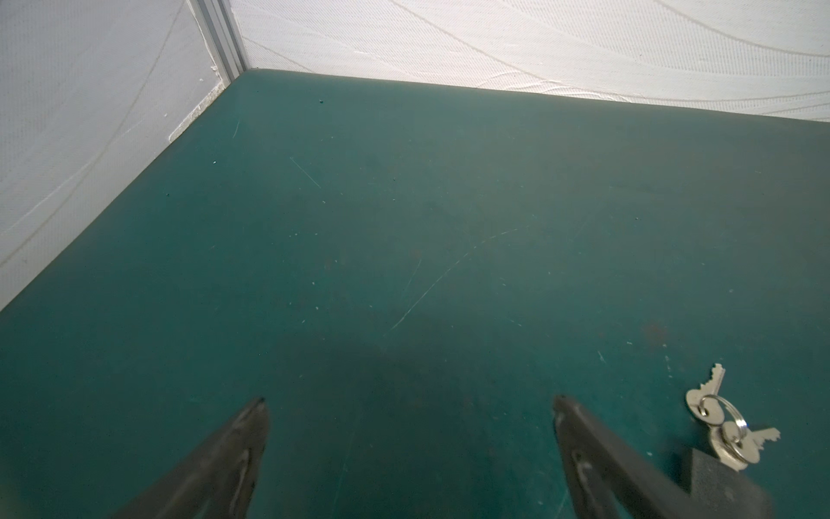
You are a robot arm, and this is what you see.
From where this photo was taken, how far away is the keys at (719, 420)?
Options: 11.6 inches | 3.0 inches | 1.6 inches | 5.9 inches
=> 5.9 inches
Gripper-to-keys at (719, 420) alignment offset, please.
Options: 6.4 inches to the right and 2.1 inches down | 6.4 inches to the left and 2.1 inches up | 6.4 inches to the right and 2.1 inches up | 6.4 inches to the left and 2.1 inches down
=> 6.4 inches to the right and 2.1 inches down
